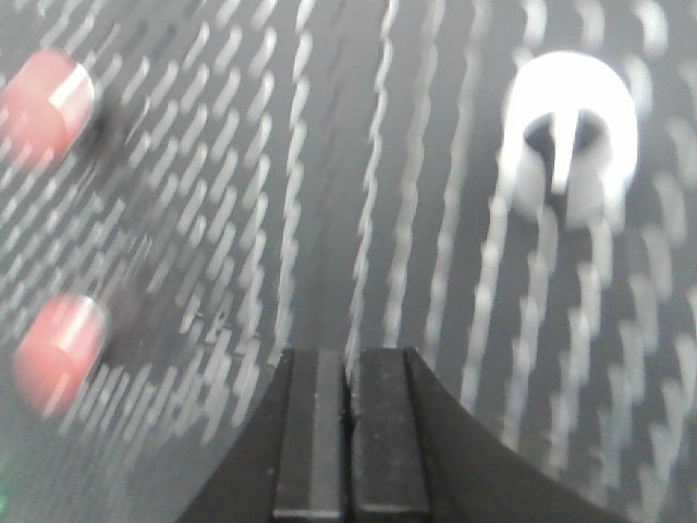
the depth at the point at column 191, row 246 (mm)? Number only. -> 243
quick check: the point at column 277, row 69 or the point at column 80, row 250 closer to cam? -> point at column 277, row 69
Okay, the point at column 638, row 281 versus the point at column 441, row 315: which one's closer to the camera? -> point at column 638, row 281
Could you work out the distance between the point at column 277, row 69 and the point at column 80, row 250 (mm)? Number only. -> 145
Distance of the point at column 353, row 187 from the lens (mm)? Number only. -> 206
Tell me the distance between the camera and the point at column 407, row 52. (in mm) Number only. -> 188
